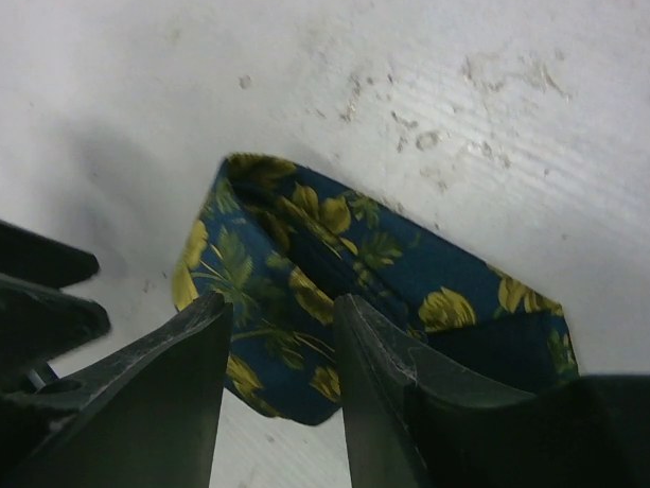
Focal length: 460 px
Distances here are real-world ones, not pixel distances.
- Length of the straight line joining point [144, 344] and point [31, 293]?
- About 0.090 metres
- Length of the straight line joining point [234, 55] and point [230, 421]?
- About 0.194 metres
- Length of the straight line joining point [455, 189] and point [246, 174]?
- About 0.087 metres
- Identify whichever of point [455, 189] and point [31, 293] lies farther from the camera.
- Point [455, 189]
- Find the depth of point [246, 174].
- About 0.194 metres
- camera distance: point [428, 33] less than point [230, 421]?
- Yes
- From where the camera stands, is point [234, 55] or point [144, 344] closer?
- Point [144, 344]
